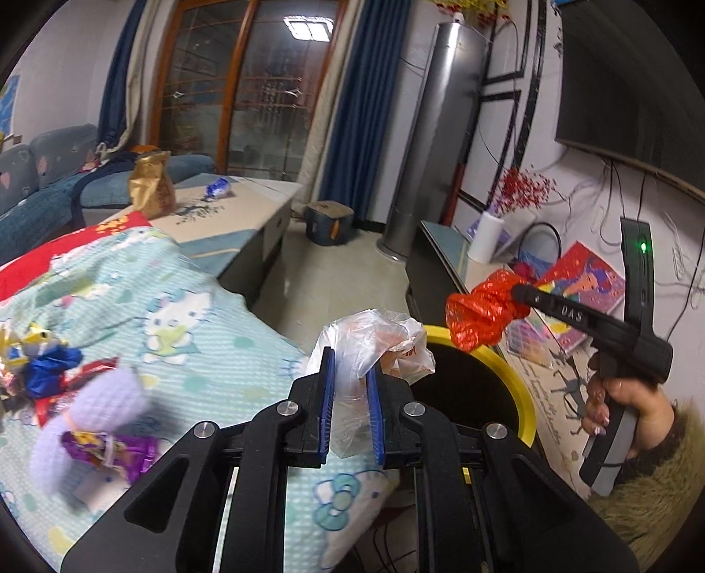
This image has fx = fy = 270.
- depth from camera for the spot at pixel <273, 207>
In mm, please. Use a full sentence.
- The spot at pixel <273, 207> sits 1066 millimeters from the camera.
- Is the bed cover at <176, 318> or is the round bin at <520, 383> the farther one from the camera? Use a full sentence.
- Between the bed cover at <176, 318> and the round bin at <520, 383>, the one lying at greater depth is the round bin.
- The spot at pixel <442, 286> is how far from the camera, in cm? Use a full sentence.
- The spot at pixel <442, 286> is at a depth of 92.4 centimeters.
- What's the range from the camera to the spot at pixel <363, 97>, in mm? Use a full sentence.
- The spot at pixel <363, 97> appears at a camera distance of 1524 millimeters.
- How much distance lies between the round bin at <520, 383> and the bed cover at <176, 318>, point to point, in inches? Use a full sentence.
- In the real scene, the round bin at <520, 383> and the bed cover at <176, 318> are separated by 19.4 inches, point to point.
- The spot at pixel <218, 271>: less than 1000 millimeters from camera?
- yes
